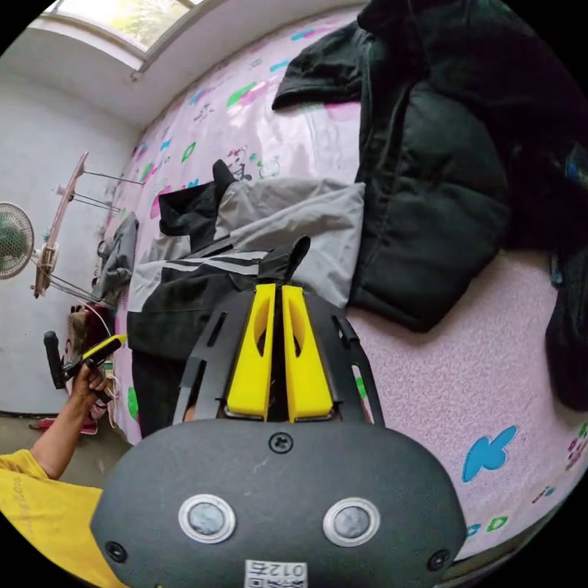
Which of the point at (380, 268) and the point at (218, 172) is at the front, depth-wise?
The point at (380, 268).
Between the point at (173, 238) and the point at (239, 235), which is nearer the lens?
The point at (239, 235).
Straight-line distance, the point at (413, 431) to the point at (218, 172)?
About 64.8 centimetres.
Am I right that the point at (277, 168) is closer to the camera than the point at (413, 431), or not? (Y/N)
N.
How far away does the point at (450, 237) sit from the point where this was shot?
About 21.6 centimetres.
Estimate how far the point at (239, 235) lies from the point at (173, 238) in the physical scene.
About 25.4 centimetres.
